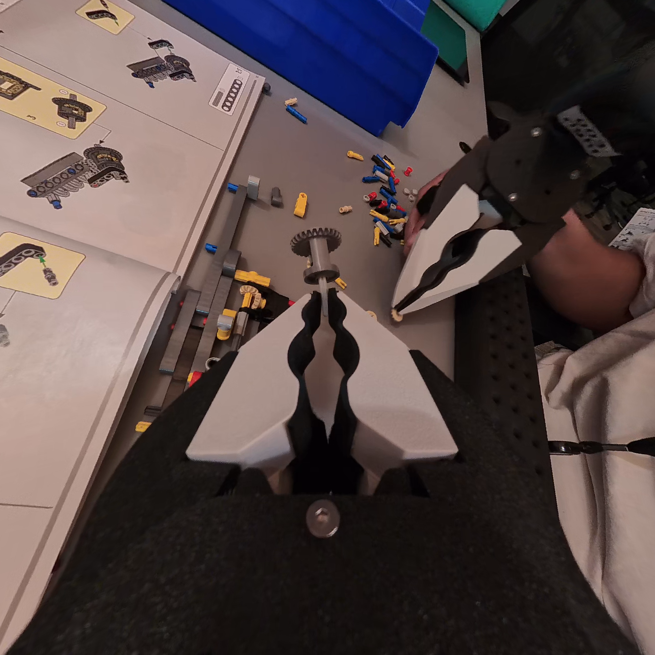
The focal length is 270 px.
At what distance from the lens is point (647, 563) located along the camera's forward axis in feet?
0.729

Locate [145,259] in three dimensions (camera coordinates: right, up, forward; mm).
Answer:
(-113, 42, 171)

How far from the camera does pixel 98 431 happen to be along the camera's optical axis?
125 millimetres

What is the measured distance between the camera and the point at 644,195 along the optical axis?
2.605m

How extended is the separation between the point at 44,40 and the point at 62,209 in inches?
6.01

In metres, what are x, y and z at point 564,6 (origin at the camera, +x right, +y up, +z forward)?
(0.717, 0.971, 0.832)

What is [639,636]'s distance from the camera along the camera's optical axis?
0.219 metres

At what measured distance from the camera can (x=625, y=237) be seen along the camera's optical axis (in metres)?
1.882

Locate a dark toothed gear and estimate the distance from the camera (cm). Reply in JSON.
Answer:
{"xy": [315, 241], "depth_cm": 14.5}

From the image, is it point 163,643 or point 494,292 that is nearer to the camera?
point 163,643

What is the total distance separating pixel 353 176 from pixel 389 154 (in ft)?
0.302

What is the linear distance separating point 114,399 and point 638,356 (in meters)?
0.434

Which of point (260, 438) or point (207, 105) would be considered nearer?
point (260, 438)

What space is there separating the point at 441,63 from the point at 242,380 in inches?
32.02

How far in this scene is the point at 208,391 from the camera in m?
0.081

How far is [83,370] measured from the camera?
0.426ft

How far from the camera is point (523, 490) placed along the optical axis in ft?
0.190

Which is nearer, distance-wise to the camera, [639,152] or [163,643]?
[163,643]

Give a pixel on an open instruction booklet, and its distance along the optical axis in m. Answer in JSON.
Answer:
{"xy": [106, 177], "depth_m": 0.180}

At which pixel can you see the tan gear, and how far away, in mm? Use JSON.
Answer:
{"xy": [397, 315], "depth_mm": 233}
